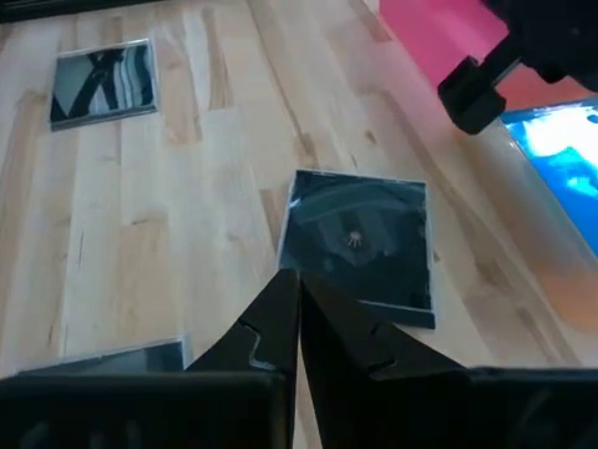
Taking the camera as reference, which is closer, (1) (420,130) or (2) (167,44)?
(1) (420,130)

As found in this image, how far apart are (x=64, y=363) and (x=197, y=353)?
98mm

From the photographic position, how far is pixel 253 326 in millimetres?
72

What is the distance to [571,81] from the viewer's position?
0.447 meters

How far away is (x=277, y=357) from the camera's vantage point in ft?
0.204

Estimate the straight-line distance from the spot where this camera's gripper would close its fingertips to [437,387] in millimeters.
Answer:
67

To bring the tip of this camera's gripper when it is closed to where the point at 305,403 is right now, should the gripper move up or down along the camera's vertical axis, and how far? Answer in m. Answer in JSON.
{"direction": "down", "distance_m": 0.103}

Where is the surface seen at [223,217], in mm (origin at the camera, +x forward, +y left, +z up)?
(364, 69, 6)

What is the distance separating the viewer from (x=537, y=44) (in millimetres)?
249

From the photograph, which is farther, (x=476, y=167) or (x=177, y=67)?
(x=177, y=67)

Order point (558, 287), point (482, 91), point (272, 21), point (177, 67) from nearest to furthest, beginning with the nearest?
point (482, 91), point (558, 287), point (177, 67), point (272, 21)

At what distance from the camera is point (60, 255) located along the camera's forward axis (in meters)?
0.336

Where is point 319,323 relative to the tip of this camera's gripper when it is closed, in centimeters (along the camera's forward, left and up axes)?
(-2.6, -0.3, -0.3)

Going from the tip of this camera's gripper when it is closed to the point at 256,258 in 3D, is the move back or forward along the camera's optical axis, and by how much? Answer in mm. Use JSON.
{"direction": "forward", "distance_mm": 230}

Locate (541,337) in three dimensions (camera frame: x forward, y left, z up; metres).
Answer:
(0.309, -0.175, -0.082)

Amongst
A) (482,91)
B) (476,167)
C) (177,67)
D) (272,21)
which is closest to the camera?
(482,91)

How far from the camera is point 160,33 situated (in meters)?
0.544

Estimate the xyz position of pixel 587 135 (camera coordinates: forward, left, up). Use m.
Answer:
(0.405, -0.273, 0.085)

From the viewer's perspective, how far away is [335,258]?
1.113 feet

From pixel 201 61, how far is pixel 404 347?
51.3 centimetres

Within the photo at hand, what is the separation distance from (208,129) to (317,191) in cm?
14.4

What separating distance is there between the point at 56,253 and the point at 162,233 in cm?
9.3

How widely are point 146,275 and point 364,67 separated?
0.354 meters

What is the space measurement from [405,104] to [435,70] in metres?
0.054

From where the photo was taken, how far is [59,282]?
1.052 ft

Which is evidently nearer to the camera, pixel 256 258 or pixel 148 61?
pixel 256 258

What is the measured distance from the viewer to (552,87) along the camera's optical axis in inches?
17.21
